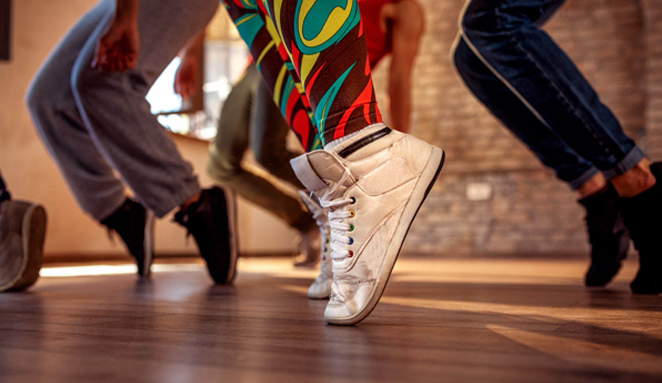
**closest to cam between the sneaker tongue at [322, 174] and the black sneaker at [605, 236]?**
The sneaker tongue.

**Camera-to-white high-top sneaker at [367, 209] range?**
~99.0 centimeters.

